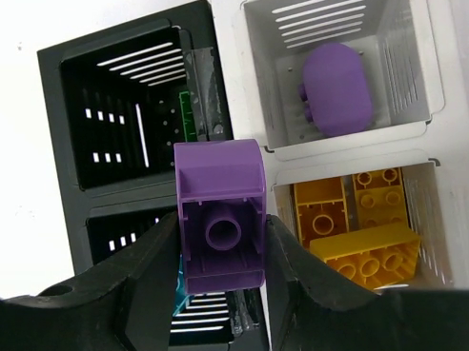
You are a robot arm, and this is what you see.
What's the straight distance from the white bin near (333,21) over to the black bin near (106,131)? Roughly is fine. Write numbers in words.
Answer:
sixteen centimetres
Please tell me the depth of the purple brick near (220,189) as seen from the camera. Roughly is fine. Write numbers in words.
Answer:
fourteen centimetres
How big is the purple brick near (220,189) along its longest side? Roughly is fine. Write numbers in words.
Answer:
six centimetres
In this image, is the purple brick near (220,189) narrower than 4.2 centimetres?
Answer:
yes
